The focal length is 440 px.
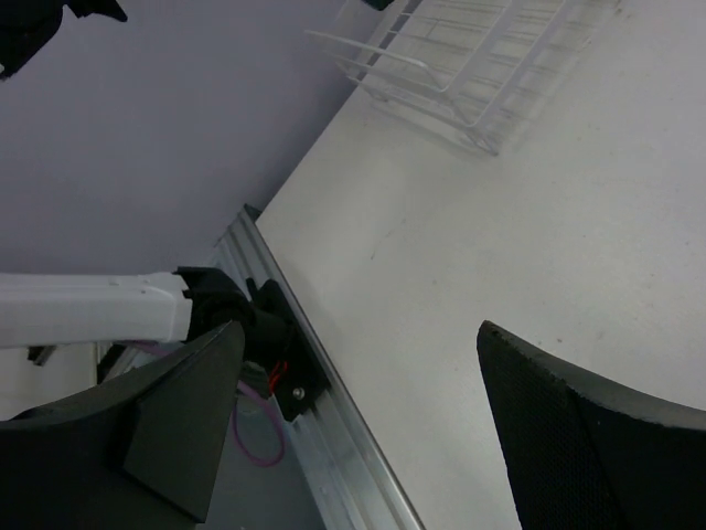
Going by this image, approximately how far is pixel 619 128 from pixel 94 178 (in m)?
0.644

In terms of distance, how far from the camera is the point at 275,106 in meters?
0.661

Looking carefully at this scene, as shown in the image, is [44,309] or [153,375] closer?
[153,375]

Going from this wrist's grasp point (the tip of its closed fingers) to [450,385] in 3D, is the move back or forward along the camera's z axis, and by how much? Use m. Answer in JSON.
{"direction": "forward", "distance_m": 0.237}

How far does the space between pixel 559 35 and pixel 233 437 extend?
23.66 inches

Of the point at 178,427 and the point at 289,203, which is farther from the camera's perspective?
the point at 289,203

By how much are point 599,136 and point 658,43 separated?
9.2cm

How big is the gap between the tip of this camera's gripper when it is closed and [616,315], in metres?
0.255

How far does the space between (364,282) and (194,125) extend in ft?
1.163

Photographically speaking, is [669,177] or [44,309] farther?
[44,309]

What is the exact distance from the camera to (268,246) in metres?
0.662

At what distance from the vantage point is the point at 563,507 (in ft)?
0.282

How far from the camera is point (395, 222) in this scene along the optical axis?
1.650 ft

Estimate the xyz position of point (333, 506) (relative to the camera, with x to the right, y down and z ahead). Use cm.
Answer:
(-2.7, 22.5, 41.4)

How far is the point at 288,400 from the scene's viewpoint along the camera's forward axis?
49.1cm

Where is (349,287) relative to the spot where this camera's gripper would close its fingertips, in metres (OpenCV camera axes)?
(-0.014, 0.001, 0.366)

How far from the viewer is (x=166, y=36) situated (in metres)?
0.545

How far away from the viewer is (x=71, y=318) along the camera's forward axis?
14.37 inches

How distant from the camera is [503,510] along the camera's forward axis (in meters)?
0.322

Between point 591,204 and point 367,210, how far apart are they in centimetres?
26.0

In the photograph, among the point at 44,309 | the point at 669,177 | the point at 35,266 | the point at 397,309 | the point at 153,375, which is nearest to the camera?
the point at 153,375

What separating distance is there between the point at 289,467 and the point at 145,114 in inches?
19.49

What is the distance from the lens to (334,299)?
524 millimetres

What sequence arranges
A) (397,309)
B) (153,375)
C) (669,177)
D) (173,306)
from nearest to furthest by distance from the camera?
(153,375) → (669,177) → (173,306) → (397,309)

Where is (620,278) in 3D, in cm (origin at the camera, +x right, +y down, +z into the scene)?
(19.6, 0.5, 32.6)

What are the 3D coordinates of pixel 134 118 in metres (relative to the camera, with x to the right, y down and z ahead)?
(-0.310, -0.208, 0.584)

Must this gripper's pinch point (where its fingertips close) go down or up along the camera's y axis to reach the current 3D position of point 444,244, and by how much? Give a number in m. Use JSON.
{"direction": "up", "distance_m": 0.046}
